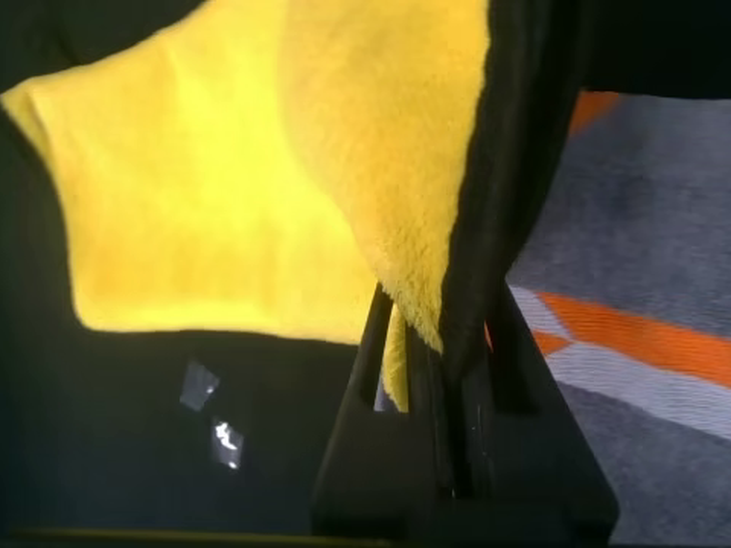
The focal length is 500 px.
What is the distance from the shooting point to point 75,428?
32.7 centimetres

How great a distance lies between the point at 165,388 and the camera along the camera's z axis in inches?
11.51

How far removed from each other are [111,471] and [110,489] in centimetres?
1.4

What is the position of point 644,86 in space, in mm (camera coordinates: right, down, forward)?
(98, -66, 167)

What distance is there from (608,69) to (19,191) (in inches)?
12.86

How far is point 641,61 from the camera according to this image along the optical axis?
0.544 ft

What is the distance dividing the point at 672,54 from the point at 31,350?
0.381 meters

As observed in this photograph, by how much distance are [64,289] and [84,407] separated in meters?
0.075

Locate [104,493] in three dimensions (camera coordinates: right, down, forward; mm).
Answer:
(-169, 143, 328)

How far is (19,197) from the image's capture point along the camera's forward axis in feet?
1.017

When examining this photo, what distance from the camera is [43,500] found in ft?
1.154

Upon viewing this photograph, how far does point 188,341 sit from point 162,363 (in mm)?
24

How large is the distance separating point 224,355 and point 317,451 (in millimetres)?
72

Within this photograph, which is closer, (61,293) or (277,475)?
(277,475)

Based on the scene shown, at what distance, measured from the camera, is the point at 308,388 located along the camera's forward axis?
10.07 inches

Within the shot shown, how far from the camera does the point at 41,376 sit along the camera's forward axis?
33.0 centimetres

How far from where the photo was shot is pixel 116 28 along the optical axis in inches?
10.33

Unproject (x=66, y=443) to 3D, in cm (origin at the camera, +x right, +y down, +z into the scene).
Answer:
(-19.5, 11.1, 33.3)

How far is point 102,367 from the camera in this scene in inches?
12.13
